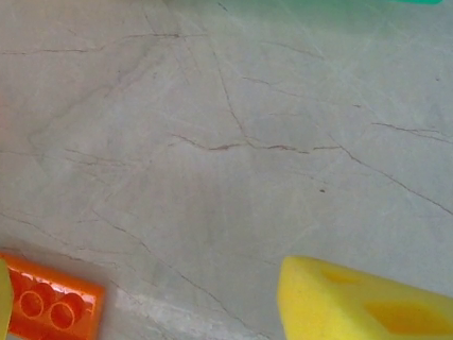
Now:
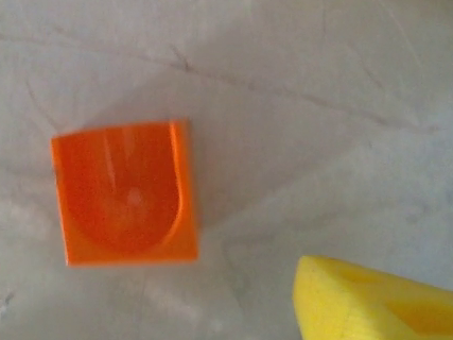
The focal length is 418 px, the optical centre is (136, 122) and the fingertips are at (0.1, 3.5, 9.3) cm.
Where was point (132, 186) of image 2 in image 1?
out of view
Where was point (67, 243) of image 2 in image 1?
out of view
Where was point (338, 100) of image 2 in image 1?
[60, 47]
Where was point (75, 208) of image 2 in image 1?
out of view
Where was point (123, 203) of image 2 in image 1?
out of view
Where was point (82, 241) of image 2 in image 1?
out of view
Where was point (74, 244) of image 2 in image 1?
out of view
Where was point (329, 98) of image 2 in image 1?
[55, 48]
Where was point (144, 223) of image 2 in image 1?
out of view
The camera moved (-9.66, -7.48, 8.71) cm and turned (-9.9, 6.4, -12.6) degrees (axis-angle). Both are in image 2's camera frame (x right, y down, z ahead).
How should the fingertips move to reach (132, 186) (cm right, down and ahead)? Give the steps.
In image 1: out of view, so can't triangulate
Estimated depth ≈ 9.9 cm
Right of the camera = (x - centre x) × depth / focal length = (132 - 136) × 9.9 / 418 = -0.1 cm
Down from the camera = (y - centre y) × depth / focal length = (186 - 122) × 9.9 / 418 = 1.5 cm
Offset = (right, down, depth) - fingertips = (-0.1, 1.5, 9.9) - (0.1, 3.5, 9.3) = (-0.2, -2.0, 0.6) cm
If I closed now, would that point be between the fingertips? maybe
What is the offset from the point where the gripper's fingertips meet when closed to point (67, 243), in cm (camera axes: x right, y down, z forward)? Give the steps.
In image 1: out of view, so can't triangulate
Estimated depth ≈ 10.1 cm
Right of the camera = (x - centre x) × depth / focal length = (67 - 136) × 10.1 / 418 = -1.7 cm
Down from the camera = (y - centre y) × depth / focal length = (243 - 122) × 10.1 / 418 = 2.9 cm
Offset = (right, down, depth) - fingertips = (-1.7, 2.9, 10.1) - (0.1, 3.5, 9.3) = (-1.8, -0.6, 0.8) cm
If I closed now, would that point be between the fingertips? maybe
